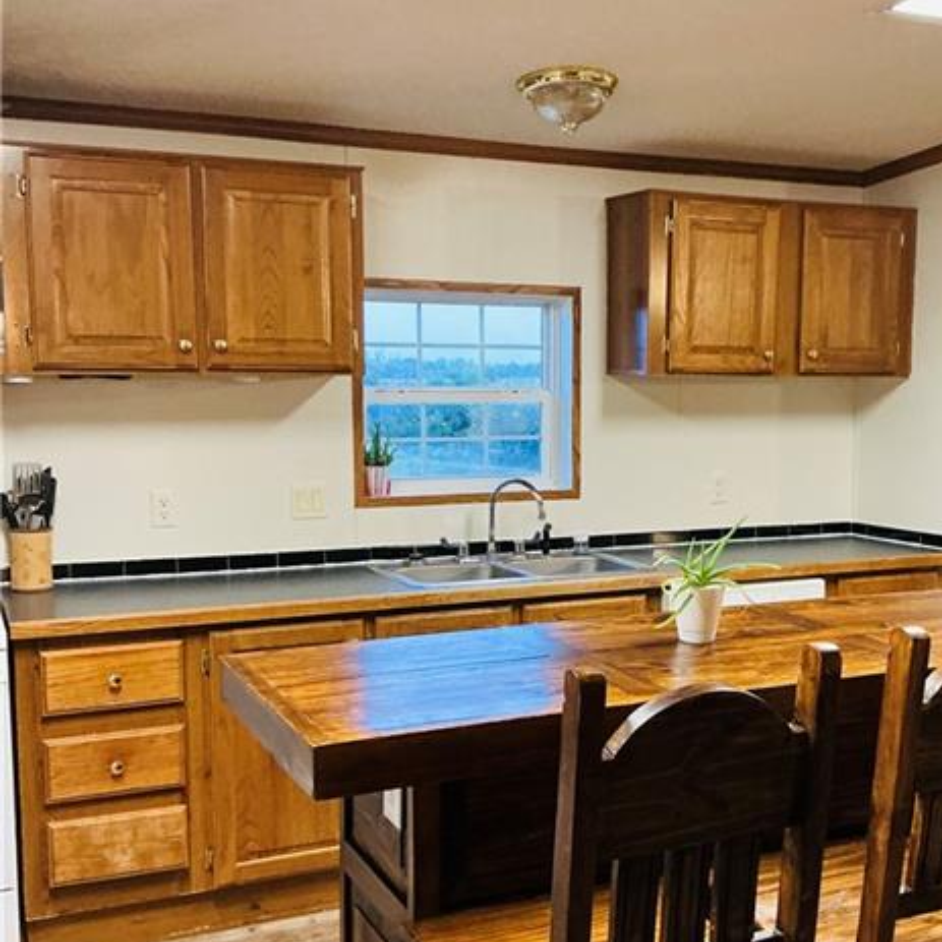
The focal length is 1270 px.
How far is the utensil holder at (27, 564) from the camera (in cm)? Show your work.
Edge pixels: (30, 530), (30, 593)
True size ≈ 17.9 cm
Apparent size = 593 - 530 = 63 px
Depth = focal length · true size / apparent size = 1270 · 17.9 / 63 = 360.8 cm
